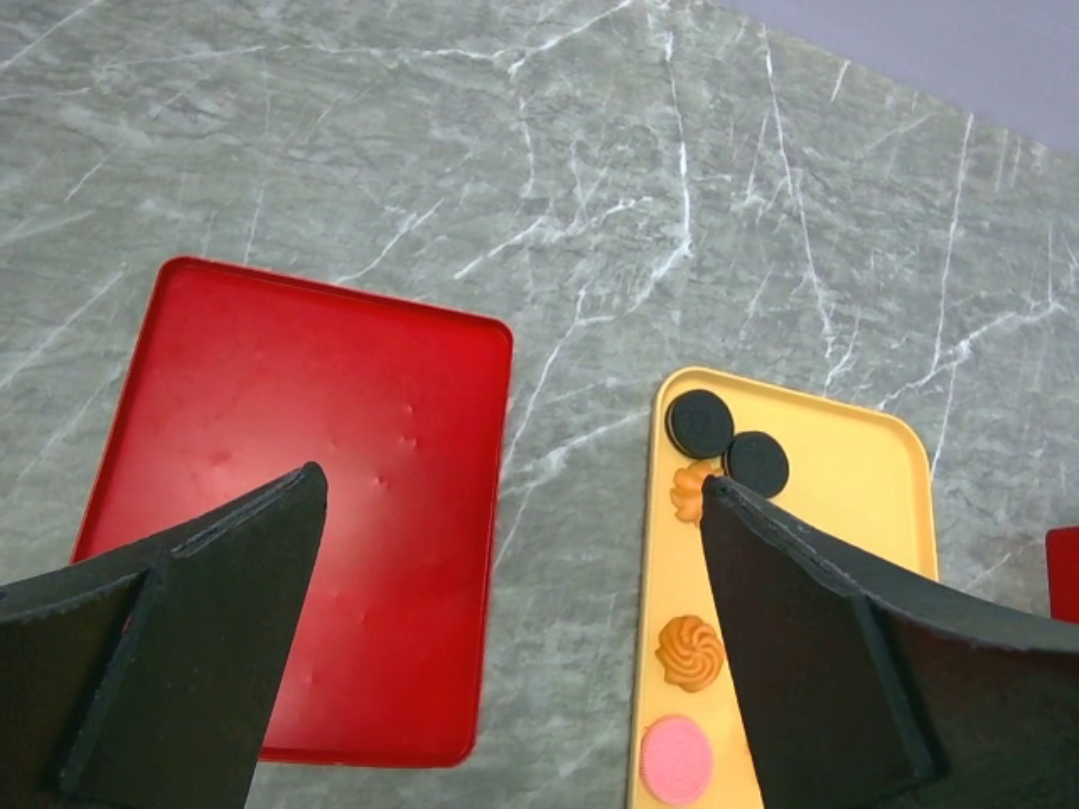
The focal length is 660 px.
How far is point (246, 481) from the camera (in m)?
0.34
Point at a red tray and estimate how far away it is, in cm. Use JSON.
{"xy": [263, 371], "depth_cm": 36.3}
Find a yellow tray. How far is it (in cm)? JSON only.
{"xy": [860, 471], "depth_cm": 46.7}
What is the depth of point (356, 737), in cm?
32.5
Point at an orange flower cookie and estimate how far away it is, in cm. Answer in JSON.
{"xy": [692, 653], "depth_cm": 37.8}
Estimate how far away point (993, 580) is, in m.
0.48
